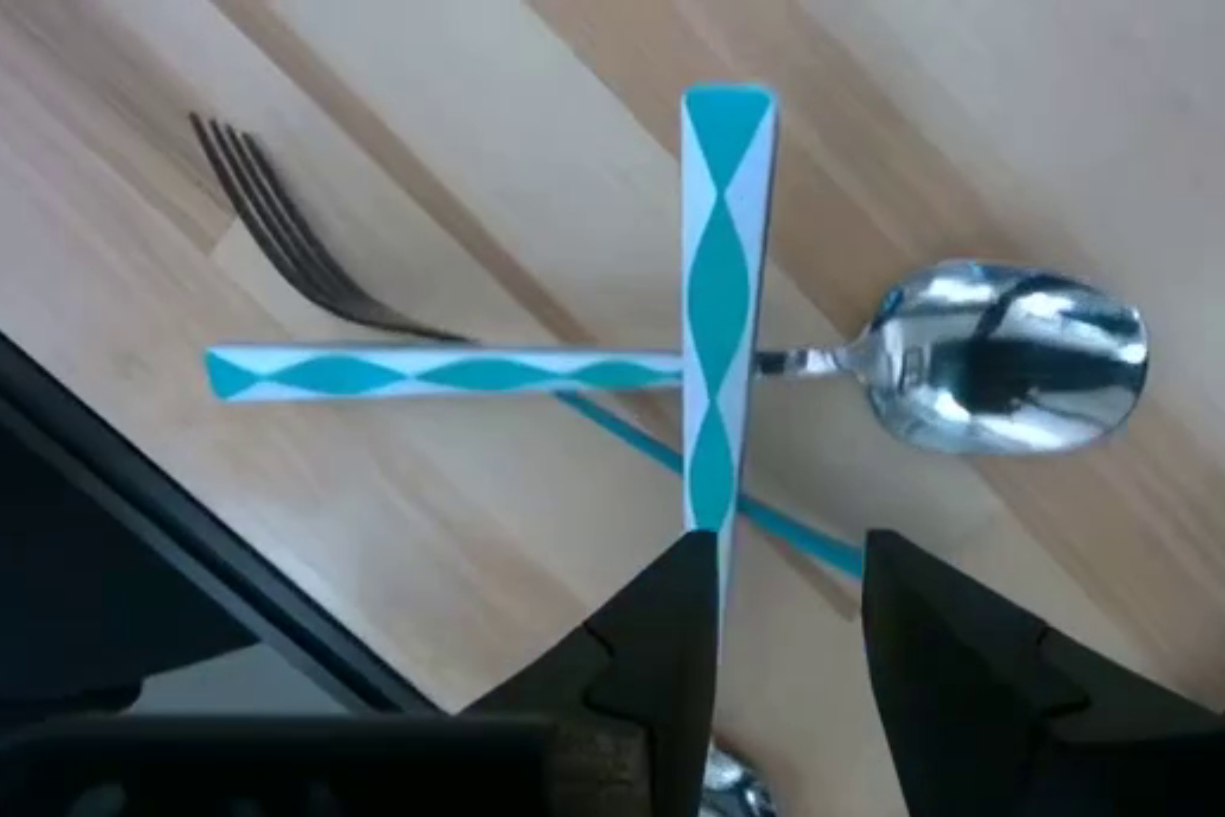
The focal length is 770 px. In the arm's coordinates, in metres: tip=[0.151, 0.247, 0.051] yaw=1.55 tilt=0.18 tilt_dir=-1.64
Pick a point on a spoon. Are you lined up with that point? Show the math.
Spoon: at (998, 357)
Going straight down, the gripper lands at: (820, 428)
Error right in the picture ≈ 0.033 m
Error up in the picture ≈ 0.019 m
Picture right, in the arm's axes = (cos(yaw), sin(yaw)) = (cos(1.55), sin(1.55)) = (0.021, 1.000)
Picture up, in the arm's axes = (-sin(yaw), cos(yaw)) = (-1.000, 0.021)
Move = error right × picture right + error up × picture up = 0.033 × (0.021, 1.000) + 0.019 × (-1.000, 0.021) = (-0.018, 0.033) m
Goal = tip + move = (0.151, 0.247) + (-0.018, 0.033) = (0.133, 0.280) m
Distance to move = √((-0.018)² + 0.033²) = 0.038 m
Lined up (within 0.02 m)? 0.038 ≥ 0.02, so no
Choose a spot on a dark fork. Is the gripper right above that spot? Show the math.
Dark fork: at (278, 229)
Going straight down, the gripper lands at: (820, 428)
Error right in the picture ≈ -0.114 m
Error up in the picture ≈ 0.040 m
Picture right, in the arm's axes = (cos(yaw), sin(yaw)) = (cos(1.55), sin(1.55)) = (0.021, 1.000)
Picture up, in the arm's axes = (-sin(yaw), cos(yaw)) = (-1.000, 0.021)
Move = error right × picture right + error up × picture up = -0.114 × (0.021, 1.000) + 0.040 × (-1.000, 0.021) = (-0.042, -0.113) m
Goal = tip + move = (0.151, 0.247) + (-0.042, -0.113) = (0.109, 0.134) m
Distance to move = √((-0.042)² + (-0.113)²) = 0.121 m
Lined up (within 0.02 m)? 0.121 ≥ 0.02, so no
